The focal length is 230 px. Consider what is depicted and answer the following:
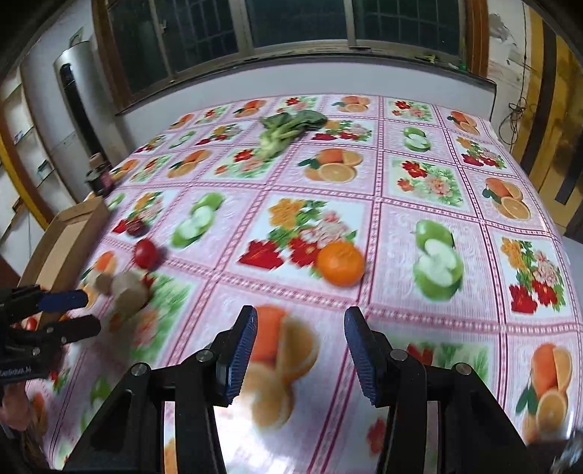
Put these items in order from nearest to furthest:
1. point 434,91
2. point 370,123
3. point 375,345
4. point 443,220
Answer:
point 375,345 < point 443,220 < point 370,123 < point 434,91

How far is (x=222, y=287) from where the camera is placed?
0.595ft

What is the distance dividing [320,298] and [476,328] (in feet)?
0.41

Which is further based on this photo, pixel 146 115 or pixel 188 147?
pixel 146 115

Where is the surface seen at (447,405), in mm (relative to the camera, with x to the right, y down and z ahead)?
(53, 56, 48)

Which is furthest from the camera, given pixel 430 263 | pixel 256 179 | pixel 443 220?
pixel 256 179

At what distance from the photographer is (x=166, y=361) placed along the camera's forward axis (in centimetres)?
14.1

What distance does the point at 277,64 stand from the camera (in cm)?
99.9

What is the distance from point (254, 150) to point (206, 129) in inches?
9.21

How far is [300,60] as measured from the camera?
0.95 meters

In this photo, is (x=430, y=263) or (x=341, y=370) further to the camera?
(x=430, y=263)

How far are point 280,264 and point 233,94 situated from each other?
4.610 ft

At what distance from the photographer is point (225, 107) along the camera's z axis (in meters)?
0.55

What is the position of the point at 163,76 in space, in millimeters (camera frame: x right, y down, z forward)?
(-994, -1252, 1246)

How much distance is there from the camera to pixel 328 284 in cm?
16.9

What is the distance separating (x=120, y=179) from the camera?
41.2cm

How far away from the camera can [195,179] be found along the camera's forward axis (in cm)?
31.3

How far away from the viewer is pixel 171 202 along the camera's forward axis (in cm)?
28.5

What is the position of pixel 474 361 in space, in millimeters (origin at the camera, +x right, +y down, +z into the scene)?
(129, 85, 104)

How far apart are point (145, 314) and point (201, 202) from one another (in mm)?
149

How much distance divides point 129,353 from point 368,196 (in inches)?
10.94

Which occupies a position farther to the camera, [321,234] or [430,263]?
[321,234]

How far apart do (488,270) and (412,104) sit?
40.5 cm
